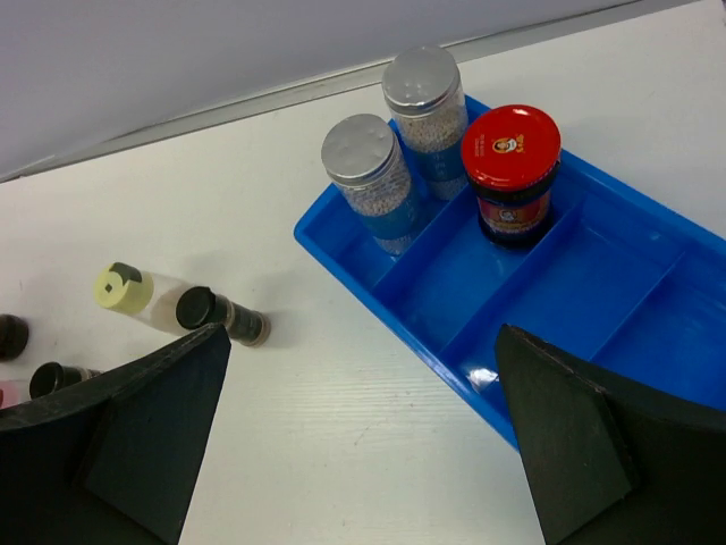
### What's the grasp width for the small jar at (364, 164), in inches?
2.1 in

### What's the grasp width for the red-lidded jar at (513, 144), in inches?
2.3 in

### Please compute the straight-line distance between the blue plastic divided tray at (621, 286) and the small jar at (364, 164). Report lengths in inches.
9.6 in

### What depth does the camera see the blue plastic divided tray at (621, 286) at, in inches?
14.8 in

